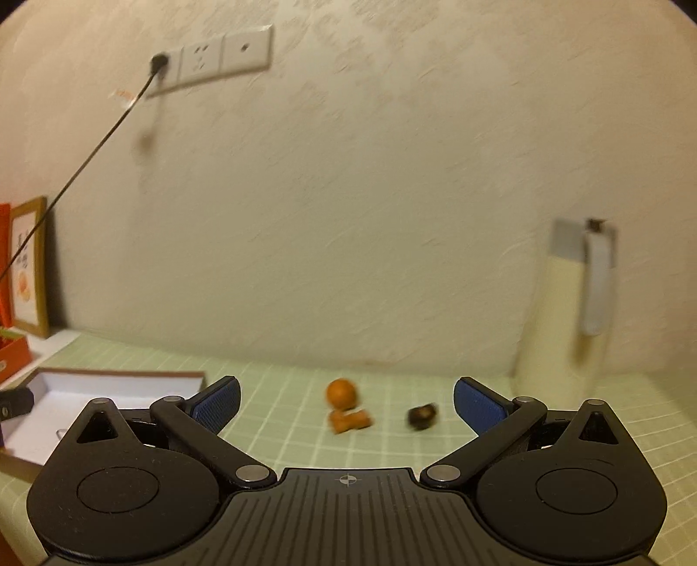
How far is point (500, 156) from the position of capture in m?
0.41

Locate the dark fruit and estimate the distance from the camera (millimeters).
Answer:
(421, 416), 364 millimeters

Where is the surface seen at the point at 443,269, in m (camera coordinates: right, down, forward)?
(0.141, -0.046, 0.468)

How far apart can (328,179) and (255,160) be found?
0.398 feet

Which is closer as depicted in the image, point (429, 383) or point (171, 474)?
point (171, 474)

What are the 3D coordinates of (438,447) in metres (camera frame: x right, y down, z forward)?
(0.106, 0.170, 0.341)

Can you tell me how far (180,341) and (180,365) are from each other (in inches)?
3.51

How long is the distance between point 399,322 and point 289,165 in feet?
0.96

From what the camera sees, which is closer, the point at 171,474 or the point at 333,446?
the point at 171,474

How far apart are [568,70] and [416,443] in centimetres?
60.9

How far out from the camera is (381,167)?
43.8 cm

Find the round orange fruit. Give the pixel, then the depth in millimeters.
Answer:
(341, 392), 405 millimeters

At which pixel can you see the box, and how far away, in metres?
(109, 375), 0.378 metres

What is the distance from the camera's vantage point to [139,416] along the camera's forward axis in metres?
0.08

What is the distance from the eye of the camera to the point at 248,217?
0.48 metres

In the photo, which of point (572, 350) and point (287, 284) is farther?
point (287, 284)

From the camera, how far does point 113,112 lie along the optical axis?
450 mm

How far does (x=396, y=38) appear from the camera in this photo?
0.37m

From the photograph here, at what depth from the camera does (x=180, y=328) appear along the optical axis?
559 mm

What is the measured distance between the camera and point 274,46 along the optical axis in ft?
1.30
